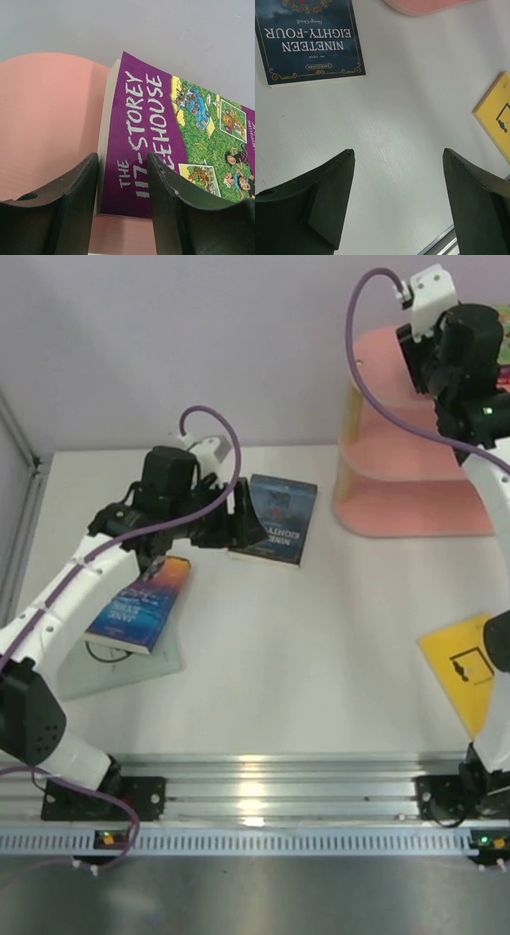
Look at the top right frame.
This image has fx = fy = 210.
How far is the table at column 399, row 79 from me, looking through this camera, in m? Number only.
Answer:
0.393
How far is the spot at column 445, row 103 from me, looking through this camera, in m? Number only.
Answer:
0.435
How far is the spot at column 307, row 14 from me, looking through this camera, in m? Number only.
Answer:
0.314
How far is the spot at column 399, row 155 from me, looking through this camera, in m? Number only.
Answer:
0.395
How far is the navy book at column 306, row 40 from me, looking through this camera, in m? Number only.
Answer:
0.314
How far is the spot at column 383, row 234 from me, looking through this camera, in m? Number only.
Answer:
0.385
